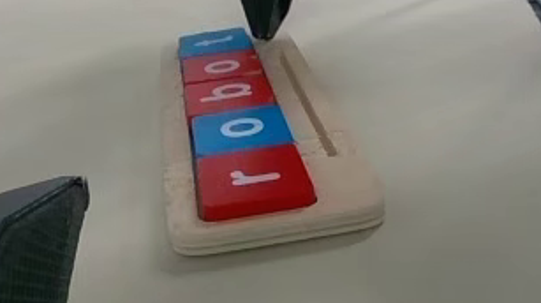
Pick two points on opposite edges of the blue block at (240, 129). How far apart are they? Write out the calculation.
Actual size ≈ 3.1 cm
Edges: (192, 136), (286, 123)
Size in the image = √((286 - 192)² + (136 - 123)²) = 95 px
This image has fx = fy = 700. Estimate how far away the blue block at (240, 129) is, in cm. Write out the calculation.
Depth = focal length · actual size / size in the image = 700 · 3.1 / 95 = 22.8 cm
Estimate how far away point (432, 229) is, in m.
0.186
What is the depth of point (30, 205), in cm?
8.2
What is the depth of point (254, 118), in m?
0.234
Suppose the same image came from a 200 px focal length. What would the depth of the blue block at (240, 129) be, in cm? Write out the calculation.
Depth = focal length · actual size / size in the image = 200 · 3.1 / 95 = 6.5 cm
